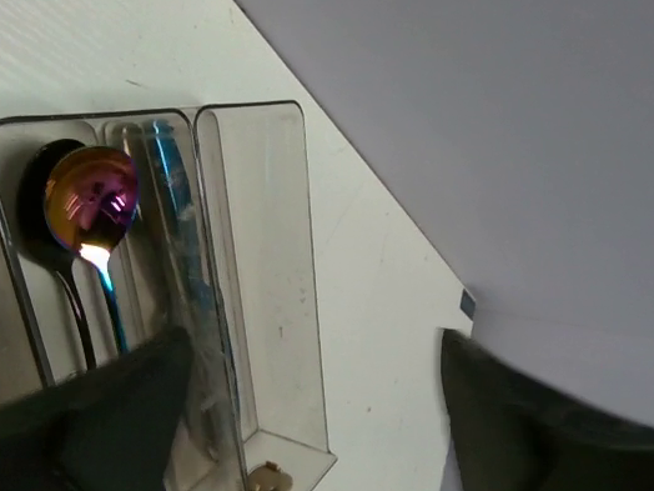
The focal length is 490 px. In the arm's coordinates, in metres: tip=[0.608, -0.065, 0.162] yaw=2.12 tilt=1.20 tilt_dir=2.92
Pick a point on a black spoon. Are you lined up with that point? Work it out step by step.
Black spoon: pixel (48, 252)
Going straight down, the gripper lands at: (55, 298)
Gap right in the image ≈ -0.005 m
Gap up in the image ≈ 0.021 m
Image right, in the arm's axes = (cos(yaw), sin(yaw)) = (cos(2.12), sin(2.12)) = (-0.522, 0.853)
Image up, in the arm's axes = (-sin(yaw), cos(yaw)) = (-0.853, -0.522)
Move = gap right × image right + gap up × image up = -0.005 × (-0.522, 0.853) + 0.021 × (-0.853, -0.522) = (-0.015, -0.015) m
New position = tip + move = (0.608, -0.065) + (-0.015, -0.015) = (0.593, -0.080) m
Distance to move = √((-0.015)² + (-0.015)²) = 0.021 m
Lined up (within 0.02 m)? 0.021 ≥ 0.02, so no
